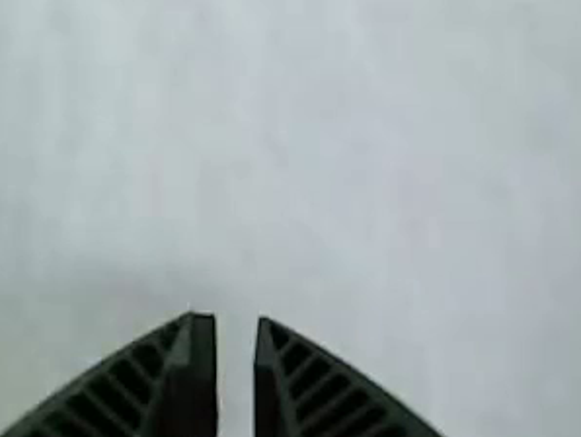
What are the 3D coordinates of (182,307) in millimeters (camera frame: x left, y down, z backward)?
(19, 15, -153)

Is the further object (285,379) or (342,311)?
(342,311)

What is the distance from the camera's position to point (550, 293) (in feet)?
0.481

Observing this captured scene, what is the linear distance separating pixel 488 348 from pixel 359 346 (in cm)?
2.1

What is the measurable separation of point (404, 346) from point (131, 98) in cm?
6.6

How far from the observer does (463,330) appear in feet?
0.483

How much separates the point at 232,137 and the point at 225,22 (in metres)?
0.022

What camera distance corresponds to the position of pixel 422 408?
0.146m

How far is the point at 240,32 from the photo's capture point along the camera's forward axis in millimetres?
160

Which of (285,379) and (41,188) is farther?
(41,188)

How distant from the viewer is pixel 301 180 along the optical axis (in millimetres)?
154

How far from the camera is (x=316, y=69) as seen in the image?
6.20 inches

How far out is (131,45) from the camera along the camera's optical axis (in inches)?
6.38

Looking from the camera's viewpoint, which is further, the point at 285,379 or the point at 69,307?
the point at 69,307

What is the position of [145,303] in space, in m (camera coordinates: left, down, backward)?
(0.026, 0.015, -0.154)

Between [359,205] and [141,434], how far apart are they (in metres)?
0.063

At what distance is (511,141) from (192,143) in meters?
0.056

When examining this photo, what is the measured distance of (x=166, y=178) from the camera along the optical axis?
0.157 m

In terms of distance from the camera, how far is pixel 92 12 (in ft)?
0.539

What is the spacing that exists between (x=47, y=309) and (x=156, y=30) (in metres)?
0.055

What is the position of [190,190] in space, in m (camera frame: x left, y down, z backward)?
(0.018, -0.005, -0.156)
